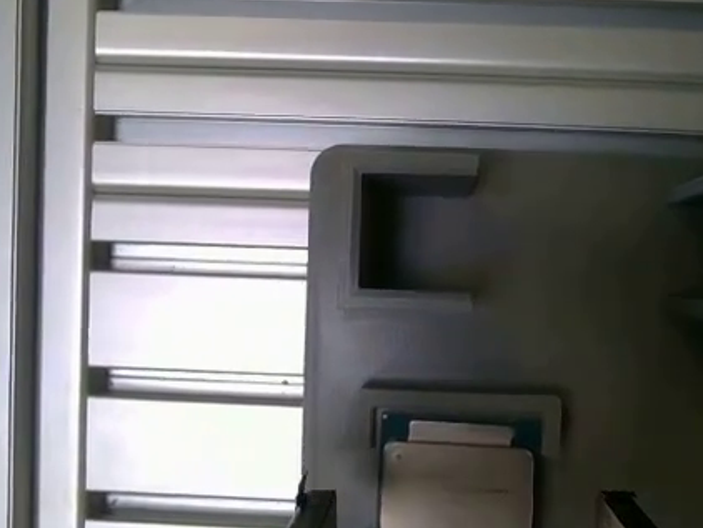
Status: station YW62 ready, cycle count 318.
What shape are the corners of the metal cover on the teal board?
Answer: Rounded.
Tell me the distance from the viewpoint to the grey fixture plate at pixel x=598, y=403. Answer in cm.
Answer: 18.8
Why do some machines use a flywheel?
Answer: A flywheel stores rotational energy and helps keep the machine's speed steady.
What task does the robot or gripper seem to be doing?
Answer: It seems to be picking up or placing a metal-topped part in a holder on a grey plate.
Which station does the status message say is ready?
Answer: YW62
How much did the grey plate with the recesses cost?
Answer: Can't tell from the photo.
